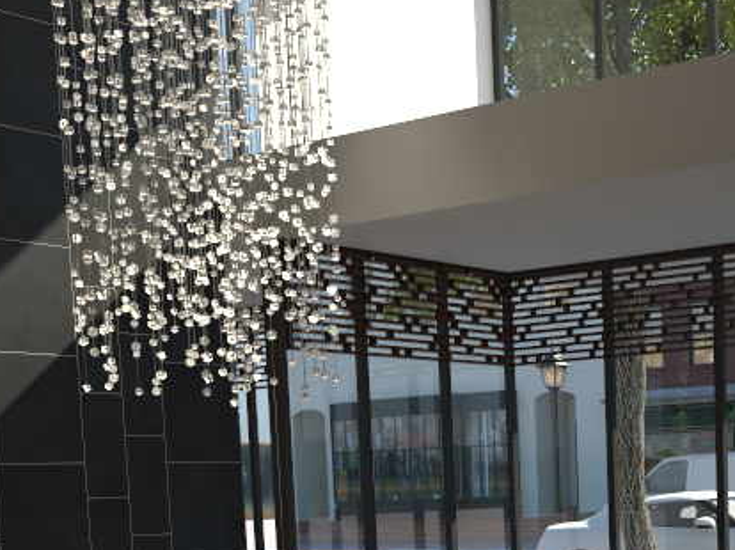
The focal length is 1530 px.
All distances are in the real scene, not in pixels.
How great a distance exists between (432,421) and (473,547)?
3.15 feet

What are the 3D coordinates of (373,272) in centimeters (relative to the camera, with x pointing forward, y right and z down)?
(1032, 4, -1)

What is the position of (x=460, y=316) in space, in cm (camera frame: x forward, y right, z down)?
(1094, 64, 28)

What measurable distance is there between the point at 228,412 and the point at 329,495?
0.95m

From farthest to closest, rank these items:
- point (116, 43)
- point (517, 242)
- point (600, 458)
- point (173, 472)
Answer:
point (600, 458), point (517, 242), point (173, 472), point (116, 43)

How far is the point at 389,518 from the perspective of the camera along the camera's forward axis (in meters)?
10.1

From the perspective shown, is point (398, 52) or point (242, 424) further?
point (398, 52)

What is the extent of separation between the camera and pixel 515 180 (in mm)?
8426

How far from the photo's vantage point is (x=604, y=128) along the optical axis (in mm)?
8074

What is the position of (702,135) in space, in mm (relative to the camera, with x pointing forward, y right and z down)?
(7689, 1623, -672)

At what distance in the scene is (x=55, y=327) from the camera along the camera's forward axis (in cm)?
842

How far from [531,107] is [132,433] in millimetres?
2770

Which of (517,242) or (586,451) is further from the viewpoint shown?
(586,451)

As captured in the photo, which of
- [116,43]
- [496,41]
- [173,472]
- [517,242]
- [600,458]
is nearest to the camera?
[116,43]

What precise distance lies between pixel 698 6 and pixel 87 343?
486cm

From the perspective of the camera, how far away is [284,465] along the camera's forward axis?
9.43 metres

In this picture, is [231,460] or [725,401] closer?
[231,460]

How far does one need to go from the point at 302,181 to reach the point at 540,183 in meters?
1.71

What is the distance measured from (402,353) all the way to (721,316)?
6.97ft

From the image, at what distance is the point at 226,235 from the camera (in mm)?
7320

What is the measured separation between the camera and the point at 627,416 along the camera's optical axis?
34.6 feet

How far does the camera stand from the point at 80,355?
8513 mm

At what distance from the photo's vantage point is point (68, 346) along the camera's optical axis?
847 centimetres
